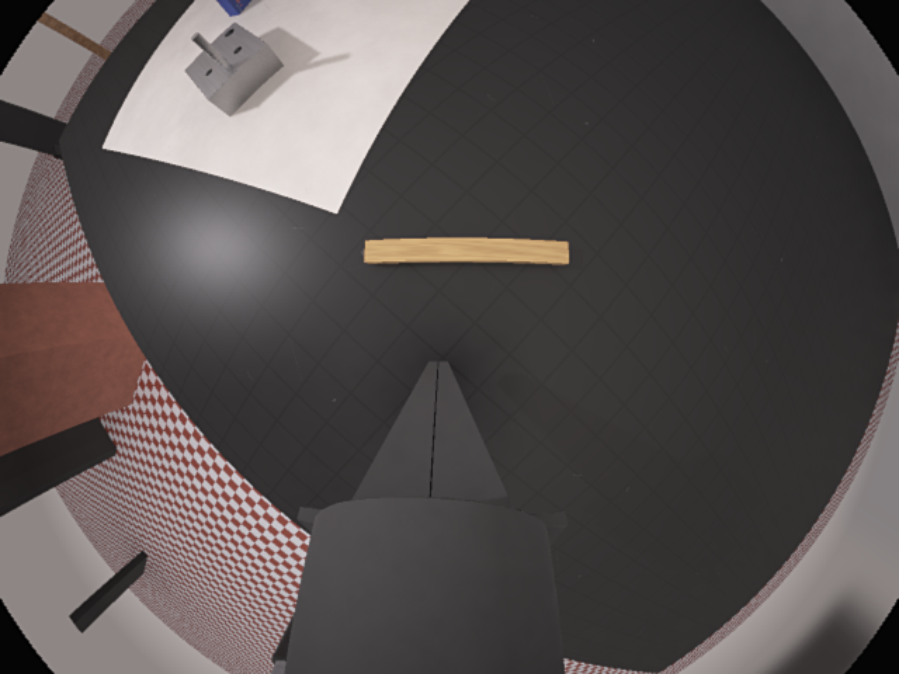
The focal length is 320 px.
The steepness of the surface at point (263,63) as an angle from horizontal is 90°.
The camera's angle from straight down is 6°.
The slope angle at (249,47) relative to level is 1°.
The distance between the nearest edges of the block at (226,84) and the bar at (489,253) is 0.195 m.
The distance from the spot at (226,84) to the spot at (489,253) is 0.261 m.
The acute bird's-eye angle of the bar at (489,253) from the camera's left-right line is 0°.
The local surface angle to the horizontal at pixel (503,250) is 0°.
